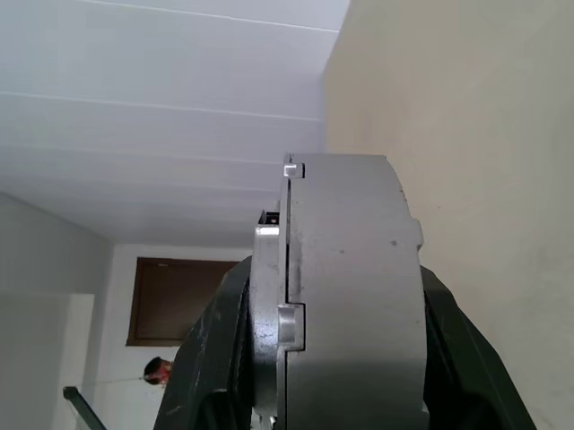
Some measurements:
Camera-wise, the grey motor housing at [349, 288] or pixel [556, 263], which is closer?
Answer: the grey motor housing at [349, 288]
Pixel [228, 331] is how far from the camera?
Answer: approx. 0.066 m
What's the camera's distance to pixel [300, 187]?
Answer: approx. 0.076 m
